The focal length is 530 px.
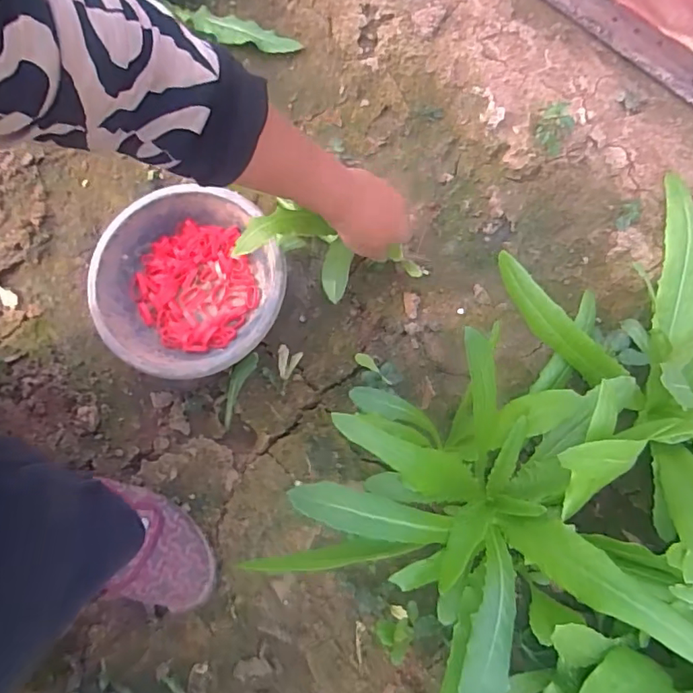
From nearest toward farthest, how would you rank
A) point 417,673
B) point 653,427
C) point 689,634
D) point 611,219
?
1. point 689,634
2. point 653,427
3. point 417,673
4. point 611,219

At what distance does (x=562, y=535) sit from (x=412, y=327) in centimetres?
26.6

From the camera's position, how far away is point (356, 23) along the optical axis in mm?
676

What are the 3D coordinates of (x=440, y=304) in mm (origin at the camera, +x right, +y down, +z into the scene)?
(109, -50, 611)

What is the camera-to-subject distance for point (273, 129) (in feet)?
1.227

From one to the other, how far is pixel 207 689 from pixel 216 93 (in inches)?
21.24

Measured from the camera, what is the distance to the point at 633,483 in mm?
561

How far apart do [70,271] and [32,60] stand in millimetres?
476

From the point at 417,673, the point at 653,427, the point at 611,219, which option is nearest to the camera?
the point at 653,427

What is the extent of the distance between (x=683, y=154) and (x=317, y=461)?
20.92 inches

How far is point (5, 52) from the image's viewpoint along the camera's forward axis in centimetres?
20.5

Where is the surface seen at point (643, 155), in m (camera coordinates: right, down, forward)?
(0.334, -0.216, 0.580)

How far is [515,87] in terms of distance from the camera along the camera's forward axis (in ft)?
2.031

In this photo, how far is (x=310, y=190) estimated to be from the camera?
428mm

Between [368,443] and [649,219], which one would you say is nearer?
[368,443]

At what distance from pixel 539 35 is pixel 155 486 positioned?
0.687 meters

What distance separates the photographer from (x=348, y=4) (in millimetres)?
681

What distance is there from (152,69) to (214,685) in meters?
0.546

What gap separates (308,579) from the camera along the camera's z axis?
1.808 ft

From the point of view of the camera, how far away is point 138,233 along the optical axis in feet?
1.974

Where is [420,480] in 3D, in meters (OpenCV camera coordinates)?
(0.063, 0.113, 0.452)

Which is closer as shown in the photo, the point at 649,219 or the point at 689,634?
the point at 689,634

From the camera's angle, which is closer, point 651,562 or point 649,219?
point 651,562
